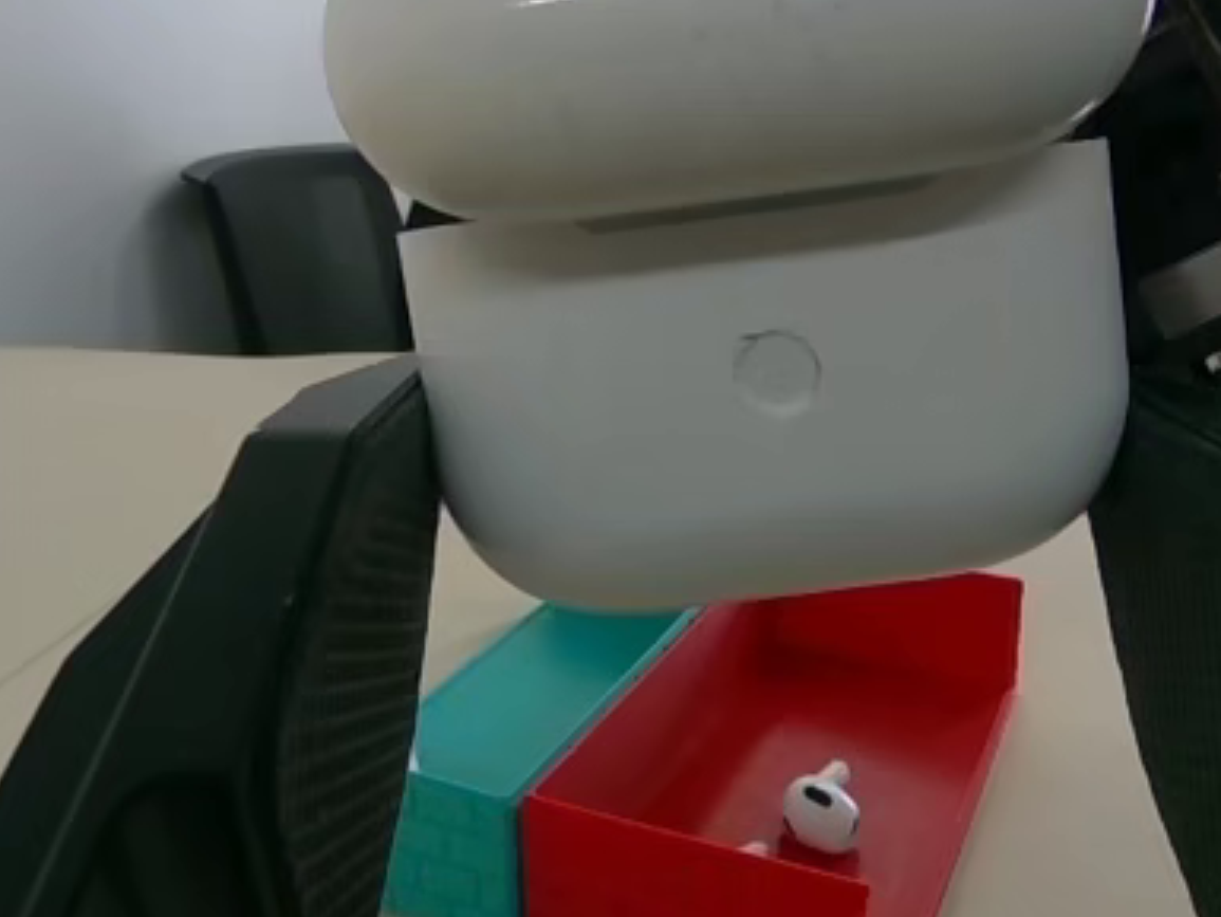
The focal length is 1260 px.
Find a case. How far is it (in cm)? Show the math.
Location: (759, 315)
Edge pixels: (437, 434), (1122, 344)
Apparent size = sqrt((1122 - 437)**2 + (434 - 344)**2) = 691 px
Physical size ~ 4.9 cm
Depth = focal length * physical size / apparent size = 1260 * 4.9 / 691 = 8.9 cm
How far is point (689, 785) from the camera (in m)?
0.312
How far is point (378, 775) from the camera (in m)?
0.076
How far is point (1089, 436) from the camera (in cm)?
8.6
